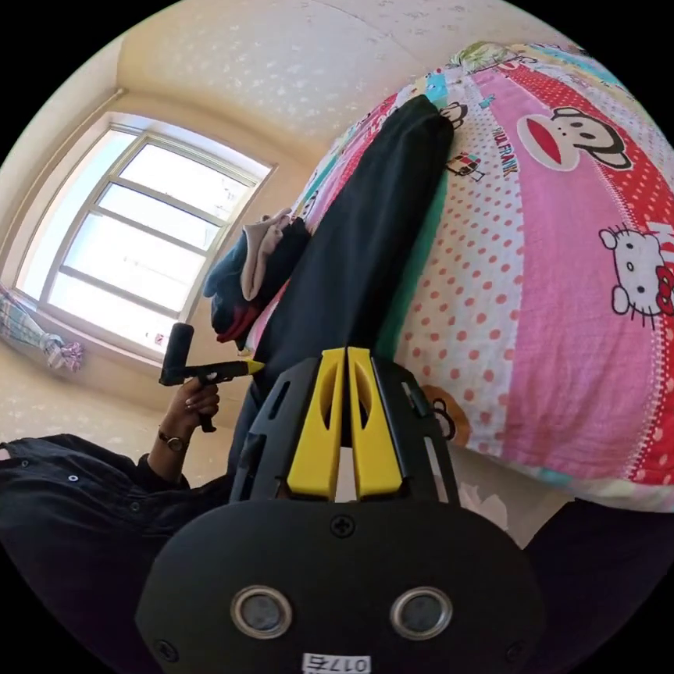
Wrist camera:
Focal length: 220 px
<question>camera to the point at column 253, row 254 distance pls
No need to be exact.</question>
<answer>Roughly 51 centimeters from the viewpoint.</answer>
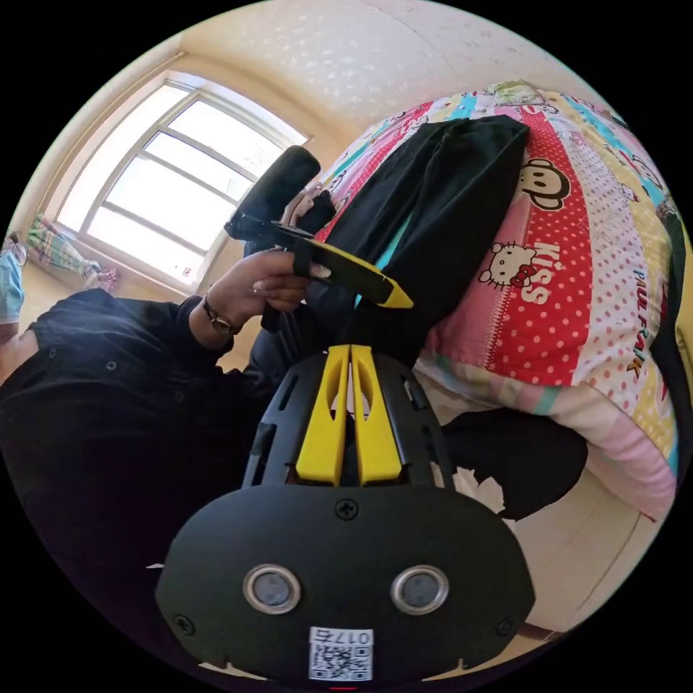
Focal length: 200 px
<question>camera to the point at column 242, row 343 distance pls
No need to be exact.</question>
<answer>Roughly 153 centimeters from the viewpoint.</answer>
